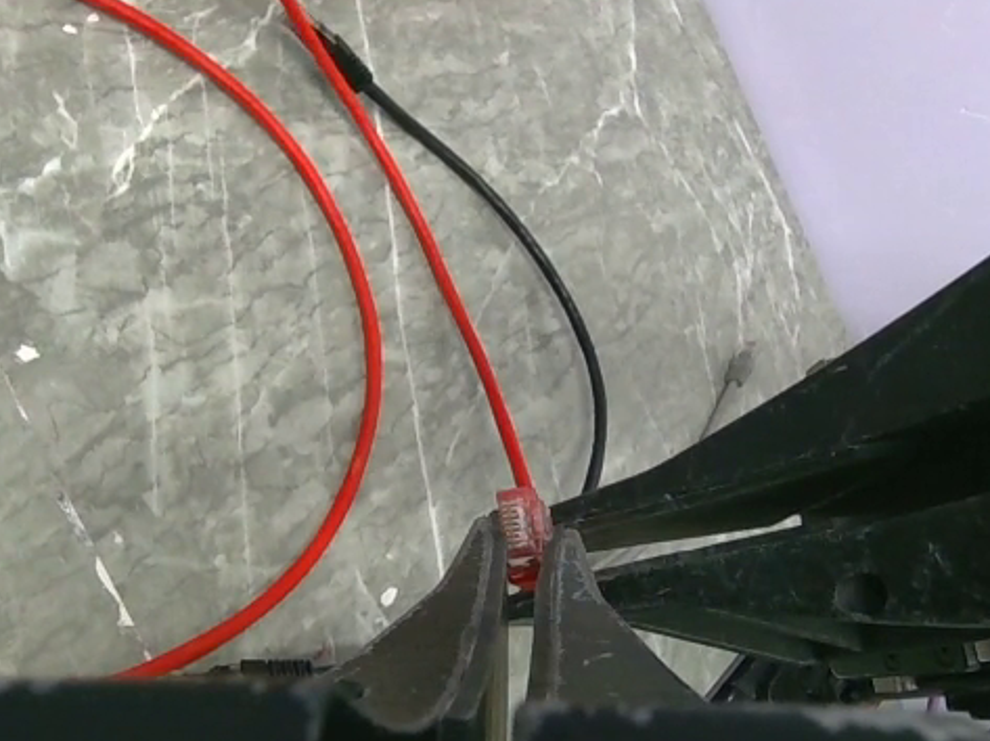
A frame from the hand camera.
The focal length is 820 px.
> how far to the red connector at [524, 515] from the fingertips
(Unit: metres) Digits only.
0.013
